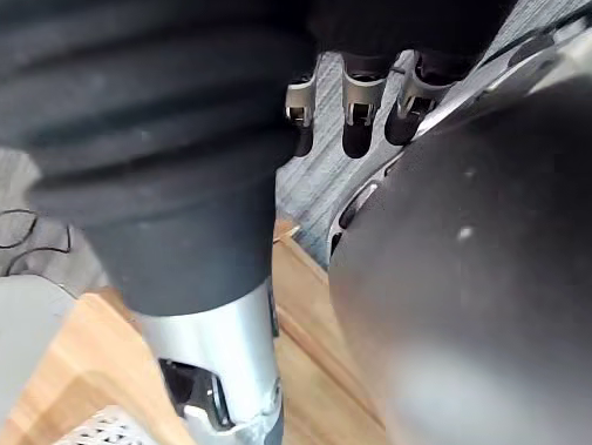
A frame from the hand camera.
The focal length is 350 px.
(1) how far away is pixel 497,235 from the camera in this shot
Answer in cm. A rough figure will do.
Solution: 7
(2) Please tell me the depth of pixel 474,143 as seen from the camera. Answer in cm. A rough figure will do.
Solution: 9
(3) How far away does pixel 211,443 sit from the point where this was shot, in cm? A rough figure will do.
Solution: 8
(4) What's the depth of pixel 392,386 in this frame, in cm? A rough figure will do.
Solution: 8
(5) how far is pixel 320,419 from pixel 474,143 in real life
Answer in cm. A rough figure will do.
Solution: 34
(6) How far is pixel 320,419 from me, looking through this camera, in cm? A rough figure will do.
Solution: 35
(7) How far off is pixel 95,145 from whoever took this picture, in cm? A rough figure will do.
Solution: 5
